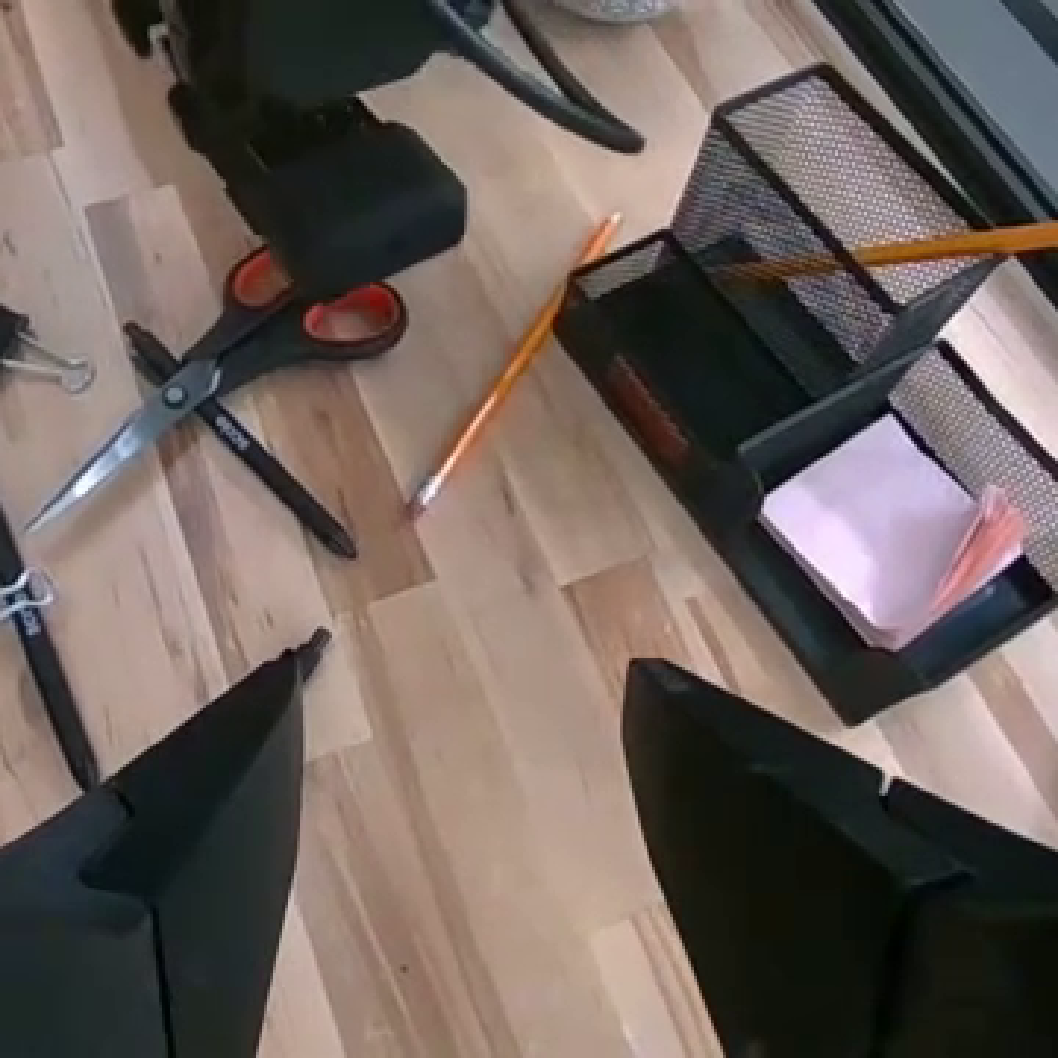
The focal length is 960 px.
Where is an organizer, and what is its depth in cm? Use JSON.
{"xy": [841, 504], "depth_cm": 36.6}
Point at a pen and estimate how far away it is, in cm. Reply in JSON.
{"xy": [254, 456], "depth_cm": 37.9}
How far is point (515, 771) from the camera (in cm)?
34.0
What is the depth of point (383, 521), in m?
0.38
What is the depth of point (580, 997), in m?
0.31
